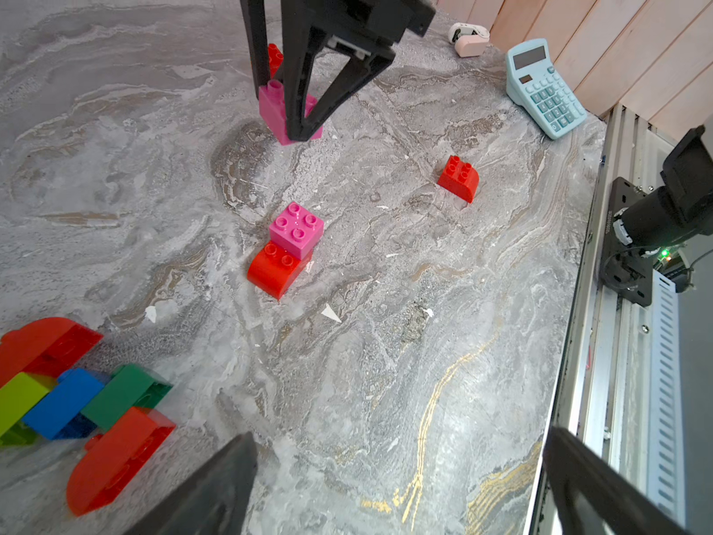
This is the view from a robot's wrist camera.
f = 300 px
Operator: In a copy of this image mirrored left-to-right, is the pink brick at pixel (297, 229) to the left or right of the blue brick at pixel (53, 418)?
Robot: Left.
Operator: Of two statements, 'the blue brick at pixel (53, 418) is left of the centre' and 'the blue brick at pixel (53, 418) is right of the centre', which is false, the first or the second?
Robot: The second.
